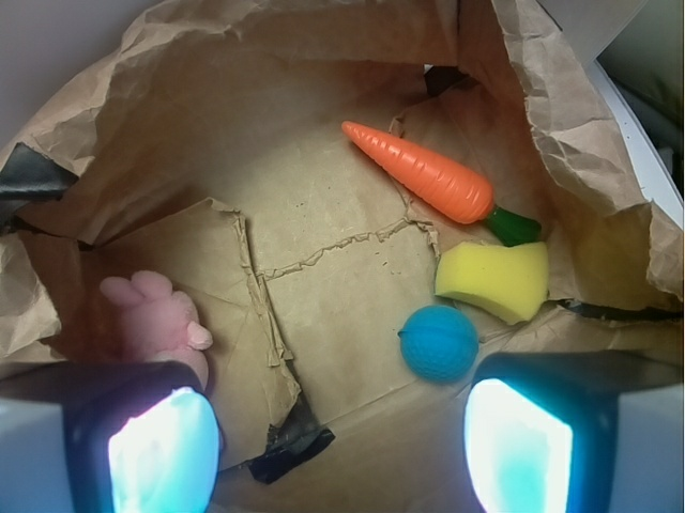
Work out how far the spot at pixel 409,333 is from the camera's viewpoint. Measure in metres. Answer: Approx. 0.181 metres
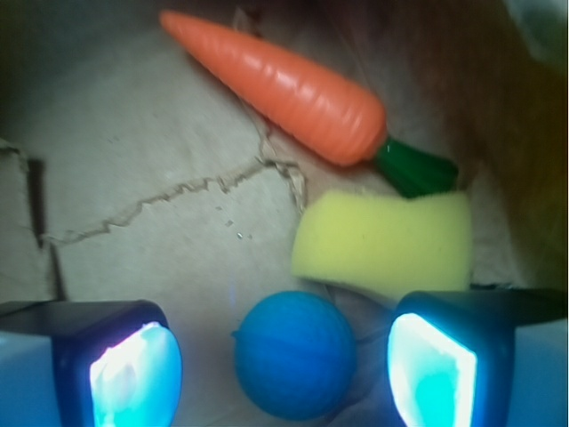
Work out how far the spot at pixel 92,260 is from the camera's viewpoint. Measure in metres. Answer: Approx. 0.117 metres
